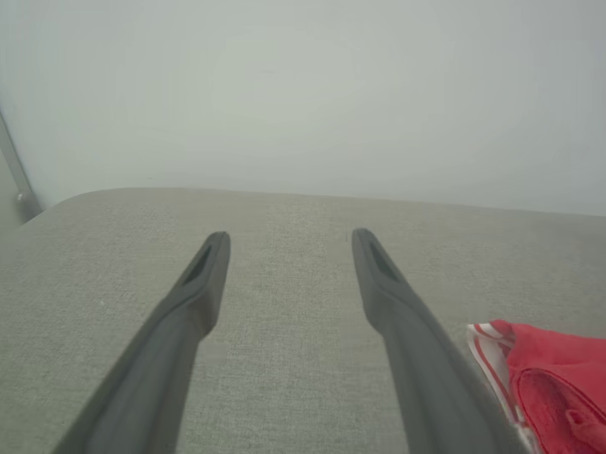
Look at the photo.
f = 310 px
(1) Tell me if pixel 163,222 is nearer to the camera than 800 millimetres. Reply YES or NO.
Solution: YES
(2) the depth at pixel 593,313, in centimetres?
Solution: Its depth is about 28.3 centimetres.
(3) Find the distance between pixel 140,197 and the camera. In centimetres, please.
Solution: About 46.4 centimetres from the camera.
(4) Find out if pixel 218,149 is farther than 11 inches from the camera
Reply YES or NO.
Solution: YES
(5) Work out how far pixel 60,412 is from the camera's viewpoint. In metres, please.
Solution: About 0.196 metres from the camera.
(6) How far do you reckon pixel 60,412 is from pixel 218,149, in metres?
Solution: That's roughly 0.537 metres.
